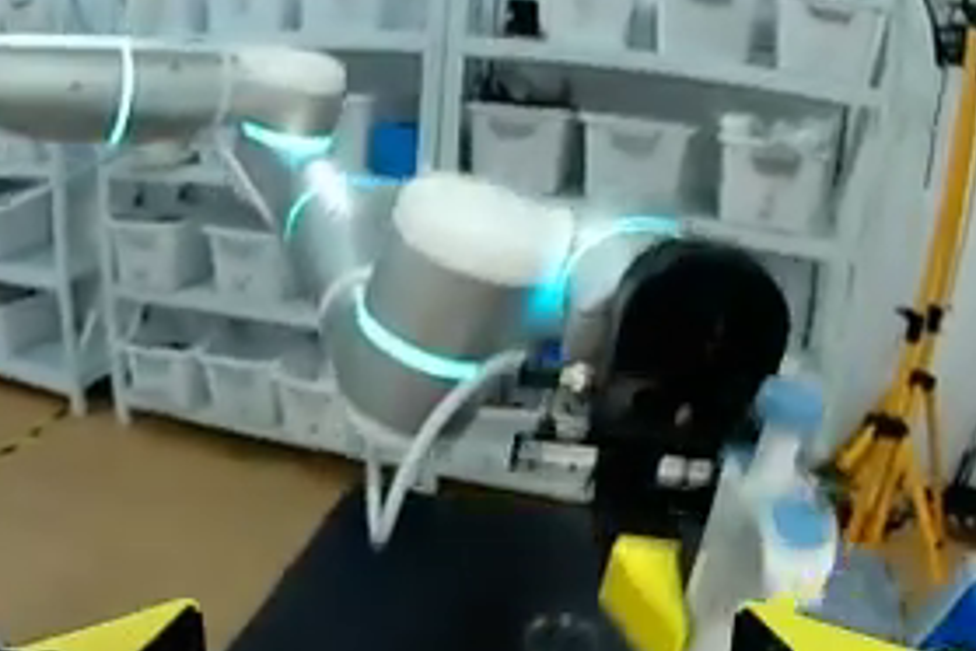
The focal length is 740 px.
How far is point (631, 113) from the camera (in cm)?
215.3
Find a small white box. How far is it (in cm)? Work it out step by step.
Pixel: (522, 145)
Opposite edges: (473, 144), (567, 153)
Size in pixels = √((567 - 473)² + (153 - 144)²) = 94 px
Real size ≈ 25.3 cm
Depth = focal length · real size / size in pixels = 740 · 25.3 / 94 = 199.2 cm
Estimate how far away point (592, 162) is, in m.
1.860
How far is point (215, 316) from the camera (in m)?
2.607
